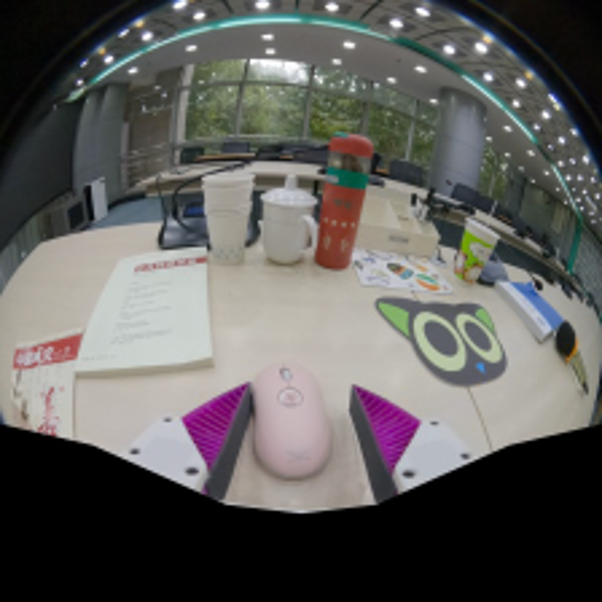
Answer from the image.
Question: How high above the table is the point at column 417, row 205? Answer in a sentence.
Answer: Measured up from the table, the point at column 417, row 205 is at 102 mm.

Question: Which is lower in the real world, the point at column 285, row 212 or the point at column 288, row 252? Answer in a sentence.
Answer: The one that's lower is the point at column 288, row 252.

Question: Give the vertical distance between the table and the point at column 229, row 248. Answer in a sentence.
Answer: The point at column 229, row 248 is 31 mm above the table.

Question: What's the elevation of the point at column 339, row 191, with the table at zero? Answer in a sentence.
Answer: Measured up from the table, the point at column 339, row 191 is at 131 mm.

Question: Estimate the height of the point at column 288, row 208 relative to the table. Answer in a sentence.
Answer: Measured up from the table, the point at column 288, row 208 is at 100 mm.

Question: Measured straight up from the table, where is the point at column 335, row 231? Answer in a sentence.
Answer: Relative to the table, the height of the point at column 335, row 231 is 67 mm.

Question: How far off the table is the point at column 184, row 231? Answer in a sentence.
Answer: Measured up from the table, the point at column 184, row 231 is at 26 mm.

